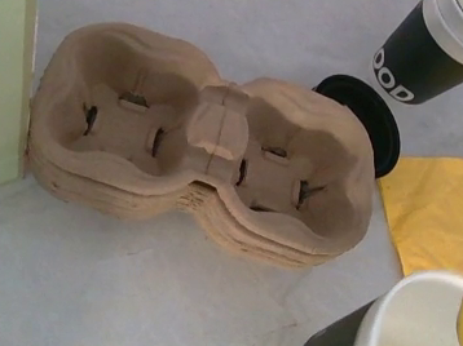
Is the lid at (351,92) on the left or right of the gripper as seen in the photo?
right
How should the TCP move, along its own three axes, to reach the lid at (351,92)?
right: 127 millimeters, then down: 98 millimeters, then forward: 327 millimeters
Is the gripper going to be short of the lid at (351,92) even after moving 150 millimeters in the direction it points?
yes
